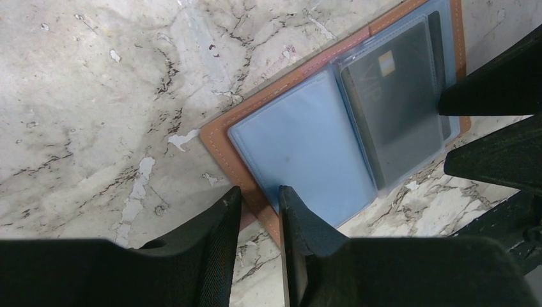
Measured from the camera, pixel (x=385, y=82) is 6 inches away.
Between pixel (x=248, y=252) and pixel (x=402, y=230), the one more in the foreground is pixel (x=248, y=252).
Seen from the camera, of pixel (x=393, y=169) and pixel (x=117, y=116) the further one is pixel (x=393, y=169).
Measured point to point, pixel (x=117, y=116) and pixel (x=393, y=169) are 6 inches apart.
From the look of it, pixel (x=108, y=197) is 5 inches from the camera.
The estimated depth of pixel (x=365, y=233) from the camera is 8 inches.
The distance separating pixel (x=402, y=230) and pixel (x=248, y=252) is roughly 5 inches.
